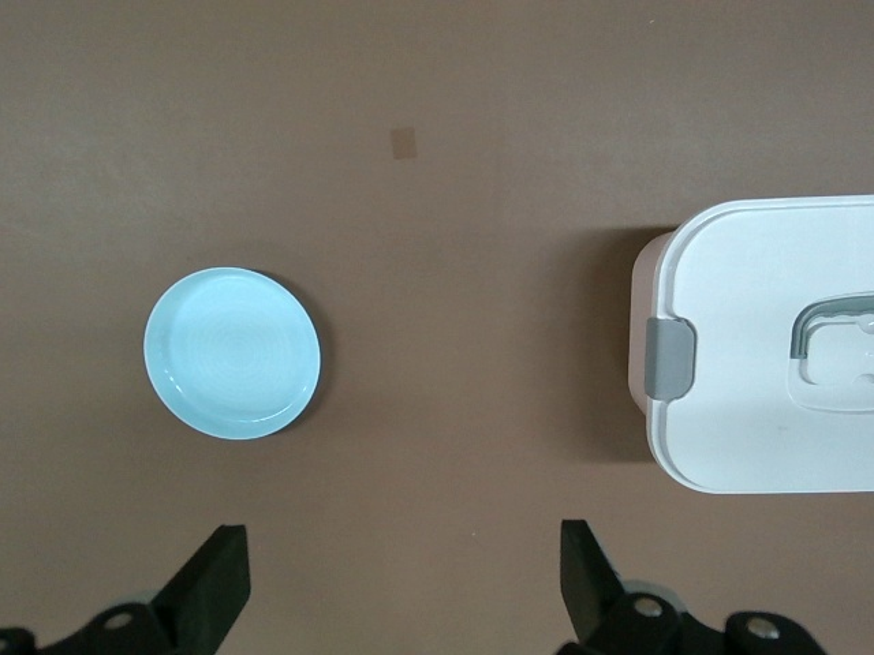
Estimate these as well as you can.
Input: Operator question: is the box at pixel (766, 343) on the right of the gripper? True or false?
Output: true
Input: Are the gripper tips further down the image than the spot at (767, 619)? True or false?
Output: False.
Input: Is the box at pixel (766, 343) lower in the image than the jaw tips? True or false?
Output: False.
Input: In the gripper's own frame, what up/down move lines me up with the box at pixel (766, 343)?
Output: The gripper's vertical error to the box at pixel (766, 343), expressed in its own frame, is 0.034m up.
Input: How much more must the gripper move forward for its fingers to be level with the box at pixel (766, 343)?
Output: In the gripper's forward direction, the gap from the tips to the box at pixel (766, 343) measures 0.242m.
